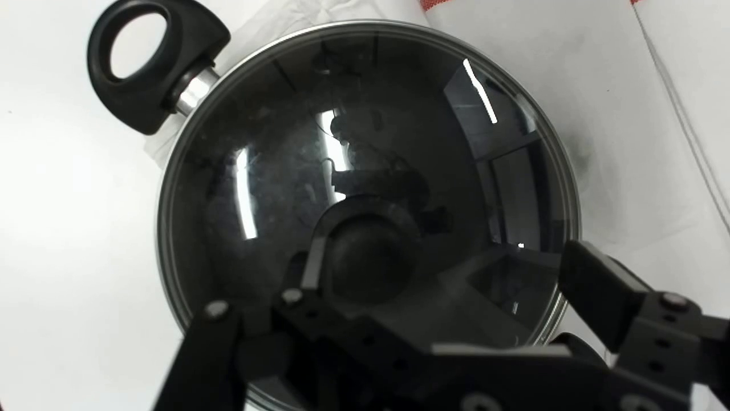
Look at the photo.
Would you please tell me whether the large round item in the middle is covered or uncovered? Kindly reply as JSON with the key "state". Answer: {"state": "covered"}
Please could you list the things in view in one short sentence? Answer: I can see a lidded pot or pan with a black handle, a black gripper, and white cloth or paper on a white surface.
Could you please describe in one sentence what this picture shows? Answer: A black robot gripper is positioned over a round, dark piece of cookware with a shiny glass lid and a black loop handle, resting on a white surface.
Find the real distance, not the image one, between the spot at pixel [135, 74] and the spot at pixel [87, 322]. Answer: approx. 238 millimetres
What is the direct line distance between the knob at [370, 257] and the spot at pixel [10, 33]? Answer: approx. 349 millimetres
